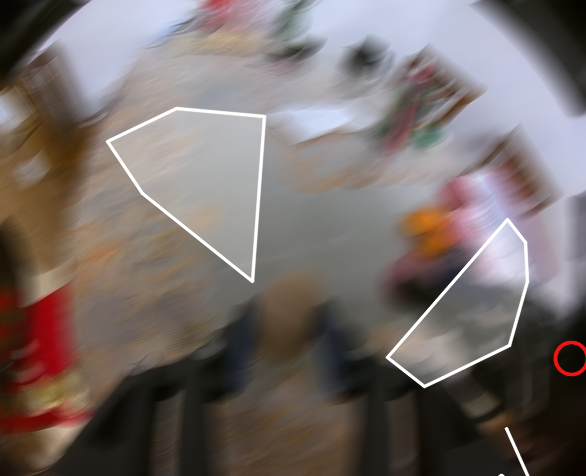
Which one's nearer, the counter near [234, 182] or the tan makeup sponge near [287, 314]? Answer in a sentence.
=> Measured from the camera, the closer of the counter near [234, 182] and the tan makeup sponge near [287, 314] is the tan makeup sponge.
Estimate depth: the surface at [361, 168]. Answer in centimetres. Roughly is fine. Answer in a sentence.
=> The surface at [361, 168] is at a depth of 27 cm.
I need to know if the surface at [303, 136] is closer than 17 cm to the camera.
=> no
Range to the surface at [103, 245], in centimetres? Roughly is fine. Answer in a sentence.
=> Relative to the camera, the surface at [103, 245] sits at a depth of 16 cm.
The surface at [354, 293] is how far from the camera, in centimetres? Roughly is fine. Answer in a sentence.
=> The camera depth at the surface at [354, 293] is 20 cm.
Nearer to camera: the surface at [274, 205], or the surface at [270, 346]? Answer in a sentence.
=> Between the surface at [274, 205] and the surface at [270, 346], the one more in the foreground is the surface at [270, 346].
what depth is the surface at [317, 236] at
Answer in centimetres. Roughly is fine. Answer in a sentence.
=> The surface at [317, 236] has a depth from the camera of 21 cm.
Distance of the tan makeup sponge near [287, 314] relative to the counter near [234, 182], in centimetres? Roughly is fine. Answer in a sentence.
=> The counter near [234, 182] and the tan makeup sponge near [287, 314] sit about 16 cm from each other.
